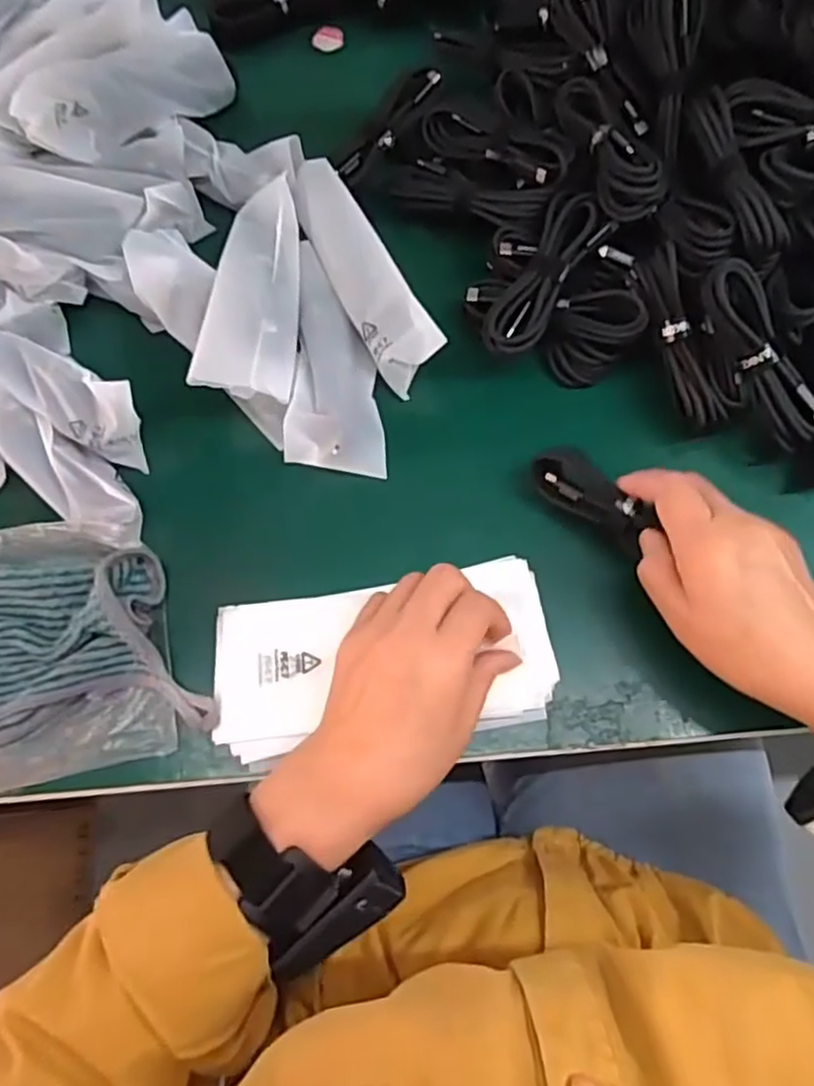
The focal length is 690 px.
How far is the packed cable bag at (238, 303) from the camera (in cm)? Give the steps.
Edge pixels: (284, 176), (231, 395)
True size ~ 13.9 cm
Apparent size = sqrt((284 - 231)**2 + (395 - 176)**2) = 225 px
Distance from the camera = focal length * true size / apparent size = 690 * 13.9 / 225 = 42.6 cm
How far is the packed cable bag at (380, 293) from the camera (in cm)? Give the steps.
Edge pixels: (297, 170), (423, 363)
True size ~ 14.3 cm
Apparent size = sqrt((423 - 297)**2 + (363 - 170)**2) = 230 px
Distance from the camera = focal length * true size / apparent size = 690 * 14.3 / 230 = 42.9 cm
